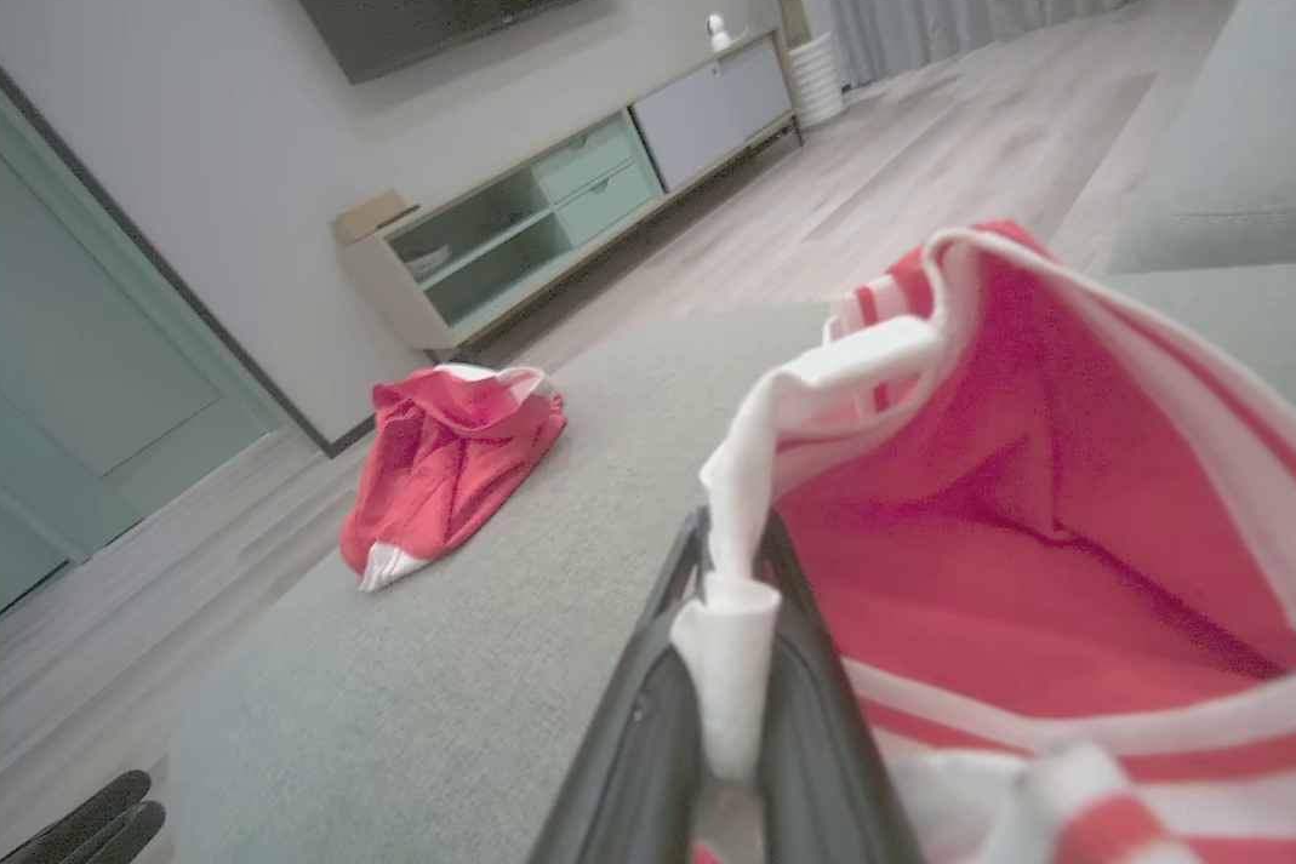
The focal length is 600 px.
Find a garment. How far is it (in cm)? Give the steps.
Location: (467, 419)
Edge pixels: (356, 501), (551, 385)
Size in pixels = √((551 − 356)² + (501 − 385)²) = 227 px
True size ≈ 13.6 cm
Depth = focal length × true size / size in pixels = 600 × 13.6 / 227 = 35.9 cm
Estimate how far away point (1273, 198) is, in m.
0.357
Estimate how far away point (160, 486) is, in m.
2.277
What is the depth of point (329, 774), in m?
0.252
